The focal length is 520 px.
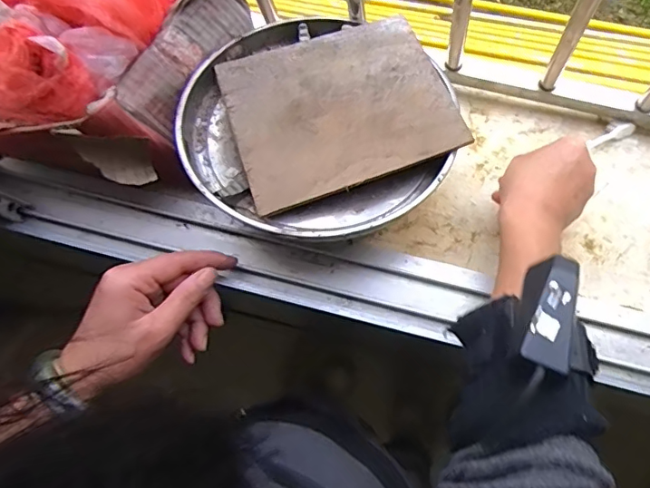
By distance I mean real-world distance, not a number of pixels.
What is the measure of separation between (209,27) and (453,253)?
0.31 meters

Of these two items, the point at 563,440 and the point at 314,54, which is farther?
the point at 314,54

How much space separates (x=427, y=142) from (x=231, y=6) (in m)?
0.24

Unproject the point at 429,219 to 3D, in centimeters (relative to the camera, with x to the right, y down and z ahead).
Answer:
(10.1, -2.5, 49.4)

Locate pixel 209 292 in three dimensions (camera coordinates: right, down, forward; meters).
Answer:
(-0.091, 0.037, 0.450)

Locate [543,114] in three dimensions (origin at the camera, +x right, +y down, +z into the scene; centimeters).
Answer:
(24.2, -14.3, 53.7)

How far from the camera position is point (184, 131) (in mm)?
456

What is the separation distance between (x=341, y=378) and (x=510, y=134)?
103.3 centimetres

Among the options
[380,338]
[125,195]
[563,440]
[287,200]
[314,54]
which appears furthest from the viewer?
[380,338]

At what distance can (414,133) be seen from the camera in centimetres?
42.8

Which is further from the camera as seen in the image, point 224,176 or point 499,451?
point 224,176

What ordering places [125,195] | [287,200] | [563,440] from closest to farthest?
[563,440]
[287,200]
[125,195]

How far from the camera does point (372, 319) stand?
17.21 inches

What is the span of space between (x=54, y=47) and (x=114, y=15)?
5.5cm

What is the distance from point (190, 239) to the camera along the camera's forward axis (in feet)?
1.62

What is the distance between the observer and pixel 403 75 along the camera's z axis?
44.8 centimetres

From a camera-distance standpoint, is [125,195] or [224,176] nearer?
[224,176]

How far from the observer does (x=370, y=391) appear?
4.616 feet

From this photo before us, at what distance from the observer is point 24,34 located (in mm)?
407

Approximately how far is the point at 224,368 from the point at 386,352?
1.377 ft

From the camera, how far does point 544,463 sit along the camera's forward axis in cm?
26.8

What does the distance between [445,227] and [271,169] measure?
0.17 metres

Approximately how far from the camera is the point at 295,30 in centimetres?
50.6
